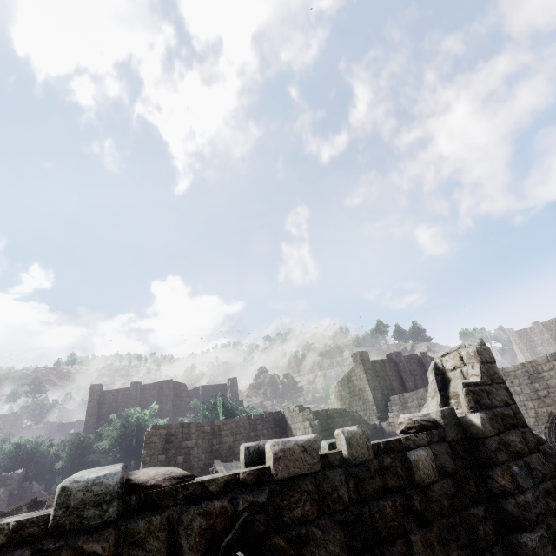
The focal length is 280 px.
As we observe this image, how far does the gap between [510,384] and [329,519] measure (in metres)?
19.8

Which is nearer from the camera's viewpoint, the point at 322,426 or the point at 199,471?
the point at 199,471

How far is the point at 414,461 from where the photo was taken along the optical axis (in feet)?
12.4

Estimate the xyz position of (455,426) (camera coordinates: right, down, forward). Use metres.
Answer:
(2.84, 2.37, 4.45)

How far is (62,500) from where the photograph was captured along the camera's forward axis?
226 centimetres

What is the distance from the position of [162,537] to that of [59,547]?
77cm

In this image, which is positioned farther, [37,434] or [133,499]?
[37,434]

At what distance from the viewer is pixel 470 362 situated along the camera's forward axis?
525 centimetres

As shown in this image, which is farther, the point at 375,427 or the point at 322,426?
the point at 375,427

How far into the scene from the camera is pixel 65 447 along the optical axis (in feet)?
89.2

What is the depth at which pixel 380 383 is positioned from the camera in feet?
94.3

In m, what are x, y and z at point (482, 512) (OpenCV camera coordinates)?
(2.88, 3.29, 3.91)

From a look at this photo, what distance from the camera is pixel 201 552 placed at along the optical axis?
252cm

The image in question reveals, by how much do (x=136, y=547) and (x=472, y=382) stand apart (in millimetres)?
5139

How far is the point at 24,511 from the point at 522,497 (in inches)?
741

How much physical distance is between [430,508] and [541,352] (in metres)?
81.5

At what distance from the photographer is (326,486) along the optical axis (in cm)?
323

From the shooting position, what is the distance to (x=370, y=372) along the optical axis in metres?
28.5

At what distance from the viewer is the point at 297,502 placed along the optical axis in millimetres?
3027

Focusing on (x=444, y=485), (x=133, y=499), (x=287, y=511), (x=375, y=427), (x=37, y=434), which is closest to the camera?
(x=133, y=499)

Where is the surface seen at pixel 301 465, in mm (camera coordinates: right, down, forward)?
(272, 2131, 3164)

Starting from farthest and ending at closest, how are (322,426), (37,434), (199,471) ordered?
(37,434)
(322,426)
(199,471)

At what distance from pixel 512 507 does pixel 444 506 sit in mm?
1028
